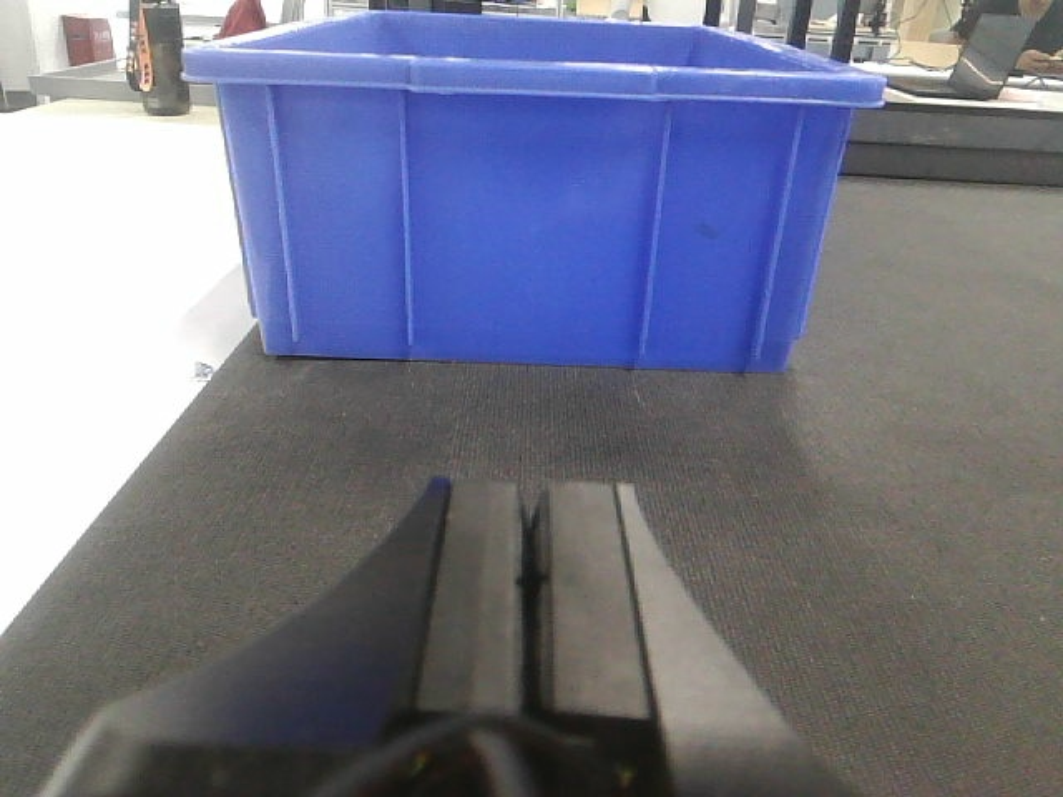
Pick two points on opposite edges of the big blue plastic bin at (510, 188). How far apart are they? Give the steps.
Real span ≈ 31.3 cm
Edge pixels: (234, 179), (830, 200)
Span in the image = √((830 - 234)² + (200 - 179)²) = 596 px
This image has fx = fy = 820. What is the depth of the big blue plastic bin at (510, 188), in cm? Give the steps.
Depth = focal length · real span / span in the image = 820 · 31.3 / 596 = 43.1 cm
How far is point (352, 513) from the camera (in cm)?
34.6
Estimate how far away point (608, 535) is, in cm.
10.0
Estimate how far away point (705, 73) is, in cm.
39.8
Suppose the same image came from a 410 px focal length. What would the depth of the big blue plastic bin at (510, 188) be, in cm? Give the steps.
Depth = focal length · real span / span in the image = 410 · 31.3 / 596 = 21.5 cm
